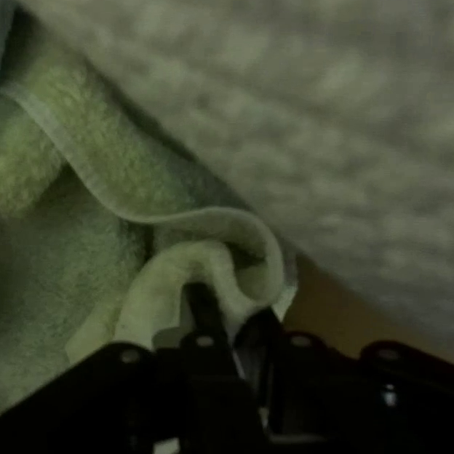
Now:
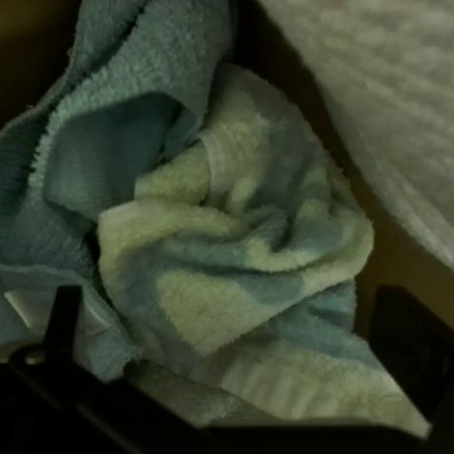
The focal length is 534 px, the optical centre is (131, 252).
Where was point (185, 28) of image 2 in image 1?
out of view
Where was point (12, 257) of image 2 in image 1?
out of view
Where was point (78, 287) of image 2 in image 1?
on the gripper
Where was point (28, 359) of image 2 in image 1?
on the gripper
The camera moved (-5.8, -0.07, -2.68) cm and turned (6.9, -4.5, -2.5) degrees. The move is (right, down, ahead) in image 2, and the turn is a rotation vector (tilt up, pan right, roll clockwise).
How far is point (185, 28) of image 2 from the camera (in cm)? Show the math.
Same point in image 1: out of view, so can't triangulate
Depth ~ 20.1 cm
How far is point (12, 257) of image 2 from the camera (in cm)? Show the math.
Same point in image 1: out of view, so can't triangulate
Depth ~ 25.9 cm
